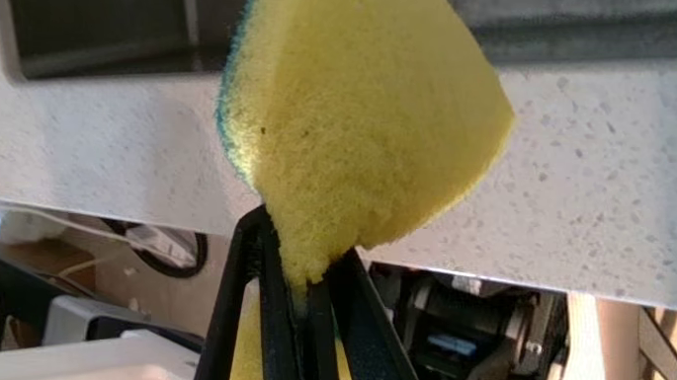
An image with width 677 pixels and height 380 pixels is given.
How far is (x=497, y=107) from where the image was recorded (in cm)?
13.8

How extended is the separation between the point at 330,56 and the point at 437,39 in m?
0.023

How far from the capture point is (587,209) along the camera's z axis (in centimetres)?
29.9

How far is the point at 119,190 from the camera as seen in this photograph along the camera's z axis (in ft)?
1.460

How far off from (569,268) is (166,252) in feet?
4.773

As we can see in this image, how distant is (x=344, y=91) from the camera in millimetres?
117

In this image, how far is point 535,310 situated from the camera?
113.2 centimetres

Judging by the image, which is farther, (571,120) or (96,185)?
(96,185)

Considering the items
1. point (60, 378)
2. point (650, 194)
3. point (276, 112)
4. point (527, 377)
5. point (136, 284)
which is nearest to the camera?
point (276, 112)

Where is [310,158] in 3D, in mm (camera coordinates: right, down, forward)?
(-5, -5, 113)

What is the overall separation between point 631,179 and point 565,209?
28mm

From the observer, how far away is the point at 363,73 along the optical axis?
0.392 feet

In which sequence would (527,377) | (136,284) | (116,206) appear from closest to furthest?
(116,206) < (527,377) < (136,284)

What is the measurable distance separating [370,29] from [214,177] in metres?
0.290

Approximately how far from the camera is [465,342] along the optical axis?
1082mm

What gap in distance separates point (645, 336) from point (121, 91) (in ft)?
2.908

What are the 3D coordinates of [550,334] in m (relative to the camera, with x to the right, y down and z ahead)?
(0.348, 0.244, 1.121)

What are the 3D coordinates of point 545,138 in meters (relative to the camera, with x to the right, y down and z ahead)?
(0.088, -0.021, 0.301)

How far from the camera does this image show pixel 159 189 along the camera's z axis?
42.6cm

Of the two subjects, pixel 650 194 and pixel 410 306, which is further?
pixel 410 306

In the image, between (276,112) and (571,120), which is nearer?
(276,112)

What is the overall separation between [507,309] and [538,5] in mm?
711

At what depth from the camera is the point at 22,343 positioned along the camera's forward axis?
552 millimetres
